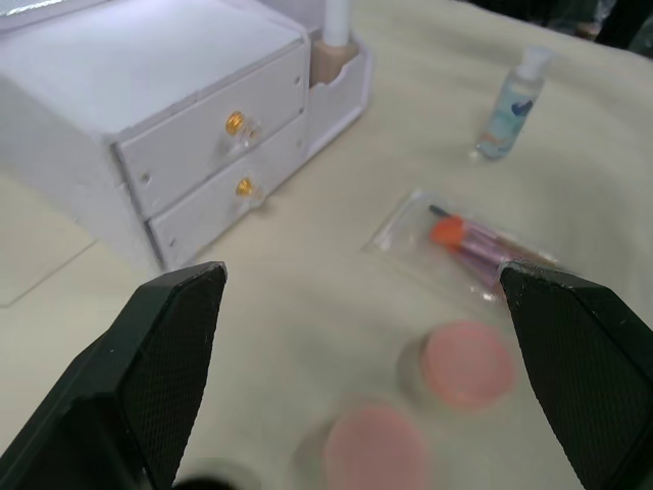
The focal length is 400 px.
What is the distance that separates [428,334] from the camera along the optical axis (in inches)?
11.02

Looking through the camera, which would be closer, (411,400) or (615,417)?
(615,417)

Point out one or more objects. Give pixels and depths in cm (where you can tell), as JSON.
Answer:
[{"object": "clear bottle", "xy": [512, 97]}, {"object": "sponges", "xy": [467, 364]}, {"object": "closed drawers", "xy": [222, 176], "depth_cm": 26.4}]

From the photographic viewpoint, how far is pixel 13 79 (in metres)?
0.228

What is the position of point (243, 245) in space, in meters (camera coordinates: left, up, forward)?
(0.068, -0.002, 0.324)

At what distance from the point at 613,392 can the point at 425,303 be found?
0.775 ft

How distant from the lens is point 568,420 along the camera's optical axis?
7.3 centimetres

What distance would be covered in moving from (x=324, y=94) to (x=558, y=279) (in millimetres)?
302

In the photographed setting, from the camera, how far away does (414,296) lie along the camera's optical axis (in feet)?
0.984

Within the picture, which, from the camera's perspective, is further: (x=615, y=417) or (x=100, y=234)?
(x=100, y=234)

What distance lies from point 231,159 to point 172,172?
4.8cm

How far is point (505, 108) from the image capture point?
1.218 feet

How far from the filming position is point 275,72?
26.5 cm

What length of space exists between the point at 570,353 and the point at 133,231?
0.242 meters

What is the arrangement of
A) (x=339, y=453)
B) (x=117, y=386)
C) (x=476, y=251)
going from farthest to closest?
1. (x=476, y=251)
2. (x=339, y=453)
3. (x=117, y=386)

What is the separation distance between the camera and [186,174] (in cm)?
23.5

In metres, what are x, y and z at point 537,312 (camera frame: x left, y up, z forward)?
(-0.045, -0.015, 0.085)

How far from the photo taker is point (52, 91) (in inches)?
8.80
